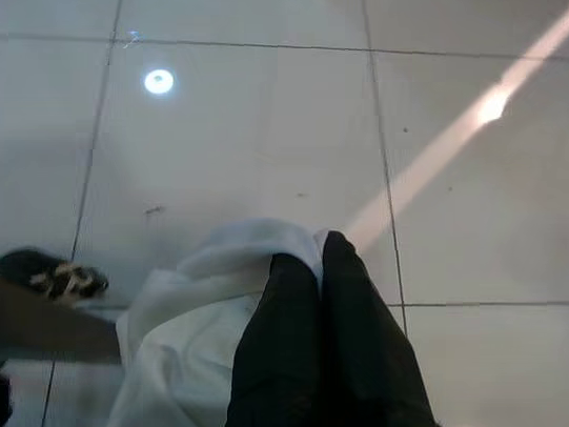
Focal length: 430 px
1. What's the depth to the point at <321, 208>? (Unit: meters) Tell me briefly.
Around 0.782 metres.
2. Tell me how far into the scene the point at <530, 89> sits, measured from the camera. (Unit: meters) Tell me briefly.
I'd say 0.915 metres.
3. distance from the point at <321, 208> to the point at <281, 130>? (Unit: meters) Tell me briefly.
Looks like 0.174 metres.
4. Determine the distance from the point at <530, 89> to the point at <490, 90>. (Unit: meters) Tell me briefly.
It comes to 0.094 metres.
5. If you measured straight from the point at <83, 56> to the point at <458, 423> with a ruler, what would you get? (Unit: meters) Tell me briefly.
Best guess: 0.934 metres.
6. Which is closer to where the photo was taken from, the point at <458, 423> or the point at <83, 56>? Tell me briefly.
It looks like the point at <458, 423> is nearer.
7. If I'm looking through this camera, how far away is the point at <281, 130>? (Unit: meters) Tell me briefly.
It's roughly 0.825 metres from the lens.
